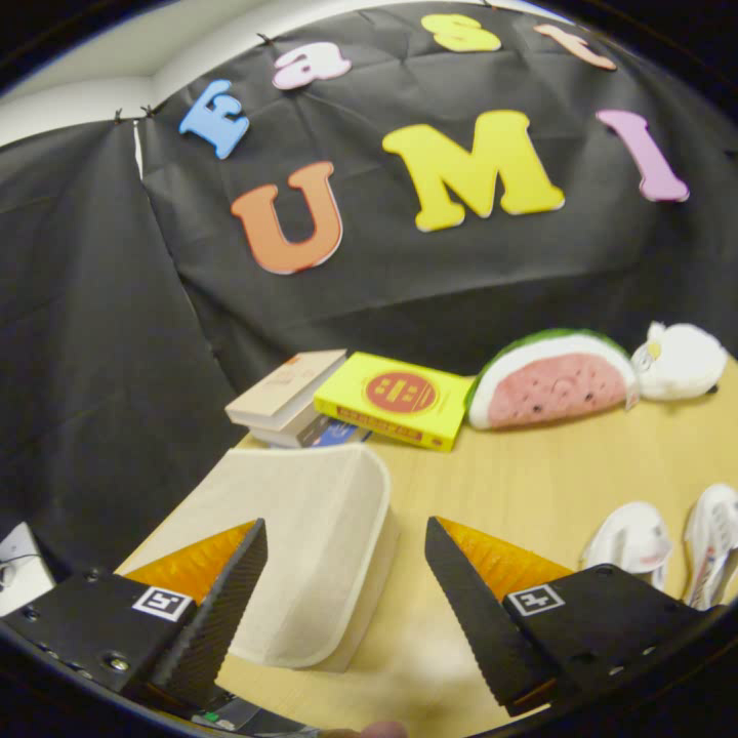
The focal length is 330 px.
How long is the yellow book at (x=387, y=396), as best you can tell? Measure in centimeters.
26.0 cm
